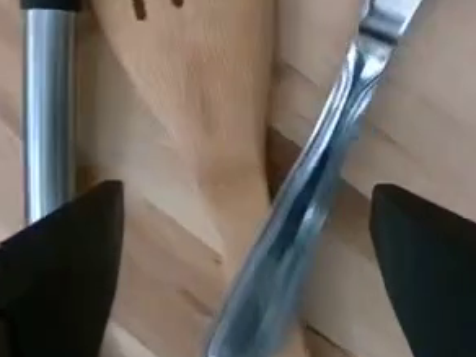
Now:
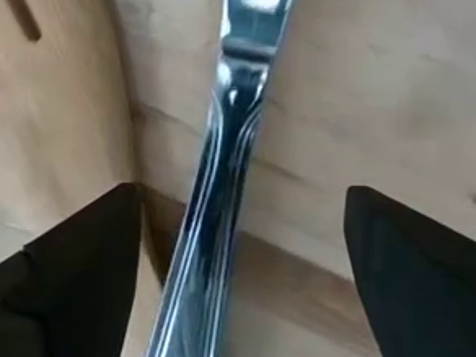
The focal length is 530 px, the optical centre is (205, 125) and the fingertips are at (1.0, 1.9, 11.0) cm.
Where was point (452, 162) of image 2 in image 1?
out of view
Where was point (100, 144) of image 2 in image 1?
[248, 82]
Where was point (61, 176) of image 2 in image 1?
[210, 103]
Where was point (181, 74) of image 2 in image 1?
[318, 44]
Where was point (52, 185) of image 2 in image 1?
[202, 109]
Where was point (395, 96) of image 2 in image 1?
out of view
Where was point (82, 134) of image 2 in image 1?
[235, 74]
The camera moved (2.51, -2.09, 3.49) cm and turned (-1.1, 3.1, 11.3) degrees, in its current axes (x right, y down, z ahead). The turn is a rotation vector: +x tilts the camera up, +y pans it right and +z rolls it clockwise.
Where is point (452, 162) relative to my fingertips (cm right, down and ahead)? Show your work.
Same point in image 1: out of view, so can't triangulate
Estimated depth ≈ 11.8 cm
Right of the camera = (x - centre x) * depth / focal length = (452 - 205) * 11.8 / 530 = 5.5 cm
Down from the camera = (y - centre y) * depth / focal length = (162 - 125) * 11.8 / 530 = 0.8 cm
From the fingertips = (right, down, depth) - fingertips = (5.5, 0.8, 11.8) - (1.0, 1.9, 11.0) = (4.5, -1.1, 0.8) cm
Between the fingers? maybe
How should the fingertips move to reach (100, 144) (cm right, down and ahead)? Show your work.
Same point in image 1: (248, 82)
Lens distortion: small
Corrected for the turn = (248, 82) rotated by (1.1, -3.1, -11.3) degrees = (209, 67)
Disparity in x = 209 - 100 = 109 px
Pixels from centre = 209 - 205 = 4 px
Depth = (focal length * move right - pixels from centre * move ahead) / disparity = (530 * 2.51 - 4 * 3.49) / 109 = (1330.3 - 13.96) / 109 = 1316.34 / 109 = 12.1 cm
Right of the camera = (x - centre x) * depth / focal length = (100 - 205) * 12.1 / 530 = -2.4 cm
Down from the camera = (y - centre y) * depth / focal length = (144 - 125) * 12.1 / 530 = 0.4 cm
From the fingertips = (right, down, depth) - fingertips = (-2.4, 0.4, 12.1) - (1.0, 1.9, 11.0) = (-3.4, -1.5, 1.1) cm
Between the fingers? no
